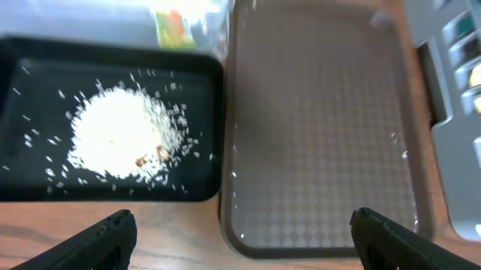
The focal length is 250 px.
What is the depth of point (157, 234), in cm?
28.8
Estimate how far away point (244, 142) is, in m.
0.333
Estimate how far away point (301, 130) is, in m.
0.354
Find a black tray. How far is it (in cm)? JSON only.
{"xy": [22, 190], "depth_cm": 27.0}
